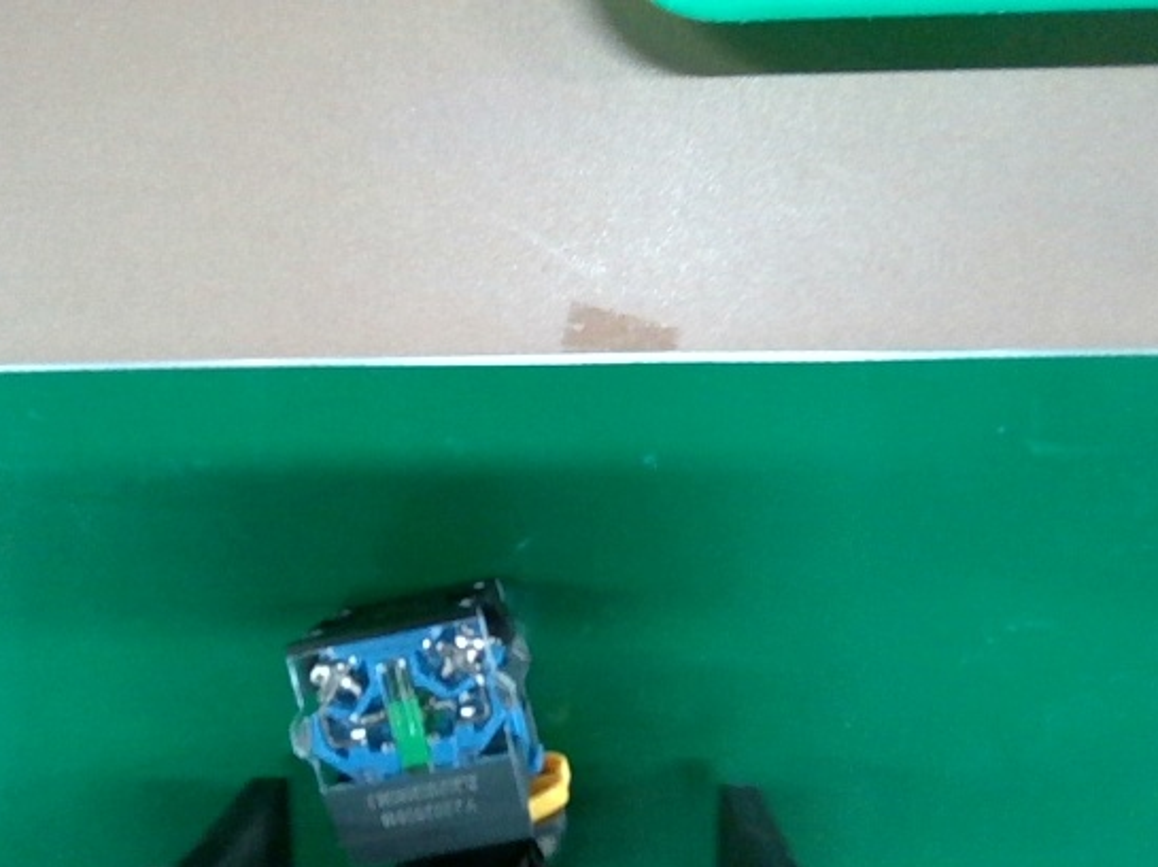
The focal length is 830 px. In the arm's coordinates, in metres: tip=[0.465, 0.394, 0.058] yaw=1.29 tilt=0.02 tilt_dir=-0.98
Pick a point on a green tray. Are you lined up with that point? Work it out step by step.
Green tray: at (914, 596)
Spot straight below the gripper: (510, 812)
Offset right in the picture ≈ 0.077 m
Offset up in the picture ≈ 0.045 m
Picture right, in the arm's axes = (cos(yaw), sin(yaw)) = (cos(1.29), sin(1.29)) = (0.277, 0.961)
Picture up, in the arm's axes = (-sin(yaw), cos(yaw)) = (-0.961, 0.277)
Move = offset right × picture right + offset up × picture up = 0.077 × (0.277, 0.961) + 0.045 × (-0.961, 0.277) = (-0.022, 0.086) m
Goal = tip + move = (0.465, 0.394) + (-0.022, 0.086) = (0.443, 0.480) m
Distance to move = √((-0.022)² + 0.086²) = 0.089 m
Lined up (within 0.02 m)? 0.089 ≥ 0.02, so no
